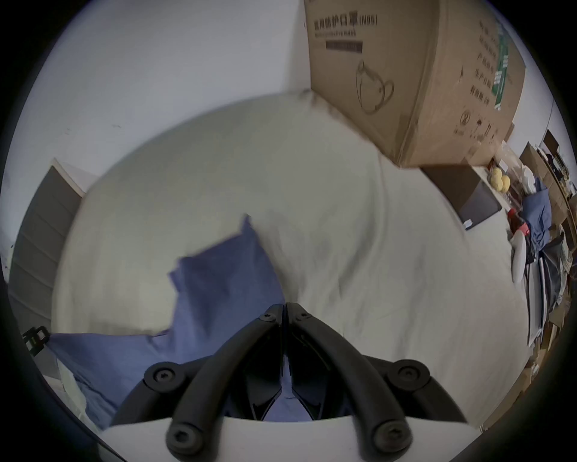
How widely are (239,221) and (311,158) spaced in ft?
0.60

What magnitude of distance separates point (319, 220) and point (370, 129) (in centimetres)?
25.7

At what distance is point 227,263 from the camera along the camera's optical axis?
21.4 cm

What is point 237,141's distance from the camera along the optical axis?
371 mm

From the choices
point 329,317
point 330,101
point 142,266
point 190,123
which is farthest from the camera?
point 190,123

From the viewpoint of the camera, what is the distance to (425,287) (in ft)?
0.57

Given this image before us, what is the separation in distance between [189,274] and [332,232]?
20.6 centimetres

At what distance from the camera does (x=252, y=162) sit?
0.32 meters

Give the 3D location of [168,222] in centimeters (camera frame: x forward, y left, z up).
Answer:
(26.7, 22.3, 1.8)

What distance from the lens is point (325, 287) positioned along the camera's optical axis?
0.636 feet

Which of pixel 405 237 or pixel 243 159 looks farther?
pixel 243 159

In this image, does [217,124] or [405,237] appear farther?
[217,124]

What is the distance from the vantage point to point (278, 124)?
1.303 ft

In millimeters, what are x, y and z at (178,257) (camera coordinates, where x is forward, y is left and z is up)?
(229, 173, -40)

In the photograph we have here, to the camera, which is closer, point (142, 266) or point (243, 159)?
point (142, 266)

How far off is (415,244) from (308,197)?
7.08 inches

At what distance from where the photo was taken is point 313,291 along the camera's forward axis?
0.19 metres

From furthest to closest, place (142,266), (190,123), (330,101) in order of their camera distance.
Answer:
(190,123), (330,101), (142,266)

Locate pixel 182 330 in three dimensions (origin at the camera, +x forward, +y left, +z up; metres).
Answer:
(0.173, 0.140, -0.130)

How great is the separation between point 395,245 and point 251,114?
21.36 inches

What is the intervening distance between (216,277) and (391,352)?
0.24 metres

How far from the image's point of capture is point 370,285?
0.19 m

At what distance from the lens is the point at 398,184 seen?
26.4 cm
